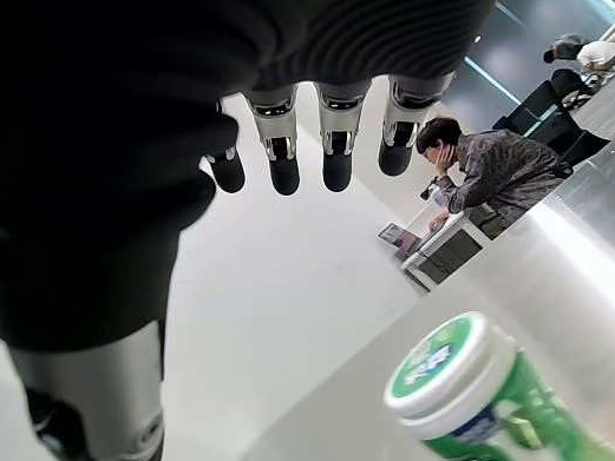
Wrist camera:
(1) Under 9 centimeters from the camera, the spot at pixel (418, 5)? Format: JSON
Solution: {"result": true}
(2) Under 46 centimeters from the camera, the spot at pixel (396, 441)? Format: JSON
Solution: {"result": true}
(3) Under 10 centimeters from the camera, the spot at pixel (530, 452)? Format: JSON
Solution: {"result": false}
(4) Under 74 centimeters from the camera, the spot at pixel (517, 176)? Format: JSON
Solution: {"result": false}
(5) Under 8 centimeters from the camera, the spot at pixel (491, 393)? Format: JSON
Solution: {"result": false}
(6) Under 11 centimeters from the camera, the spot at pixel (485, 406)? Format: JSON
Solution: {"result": false}
